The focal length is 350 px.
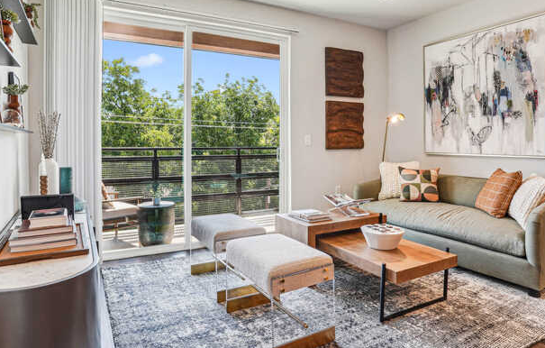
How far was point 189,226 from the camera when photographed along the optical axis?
363 centimetres

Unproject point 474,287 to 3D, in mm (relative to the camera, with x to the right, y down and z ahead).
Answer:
(1523, 853, 2641)

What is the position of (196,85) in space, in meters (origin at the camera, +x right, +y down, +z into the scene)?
(-0.80, -0.93, 3.62)

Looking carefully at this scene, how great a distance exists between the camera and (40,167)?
222 cm

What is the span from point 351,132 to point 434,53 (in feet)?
4.43

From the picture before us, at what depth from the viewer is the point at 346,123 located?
4.51 metres

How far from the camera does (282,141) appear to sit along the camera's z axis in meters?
4.14

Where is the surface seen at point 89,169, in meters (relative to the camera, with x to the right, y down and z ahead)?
(-1.63, -0.04, 3.06)

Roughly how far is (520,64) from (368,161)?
1.98 meters

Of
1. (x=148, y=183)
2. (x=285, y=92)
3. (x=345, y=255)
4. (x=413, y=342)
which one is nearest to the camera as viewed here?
(x=413, y=342)

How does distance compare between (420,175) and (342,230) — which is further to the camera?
(420,175)

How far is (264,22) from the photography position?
3885 mm

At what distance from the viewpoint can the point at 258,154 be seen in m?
4.01

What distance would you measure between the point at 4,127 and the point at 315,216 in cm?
204

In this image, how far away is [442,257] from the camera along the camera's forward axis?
2.26 metres

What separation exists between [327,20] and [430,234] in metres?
2.83

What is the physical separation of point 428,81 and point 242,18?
93.5 inches

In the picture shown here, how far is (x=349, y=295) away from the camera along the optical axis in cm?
247

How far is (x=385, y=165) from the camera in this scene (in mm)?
4199

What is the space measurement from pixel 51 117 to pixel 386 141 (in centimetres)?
399

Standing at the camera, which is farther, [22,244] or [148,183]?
[148,183]

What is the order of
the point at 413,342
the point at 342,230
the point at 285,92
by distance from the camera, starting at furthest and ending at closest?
the point at 285,92, the point at 342,230, the point at 413,342

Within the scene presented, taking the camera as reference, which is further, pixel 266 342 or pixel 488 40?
pixel 488 40
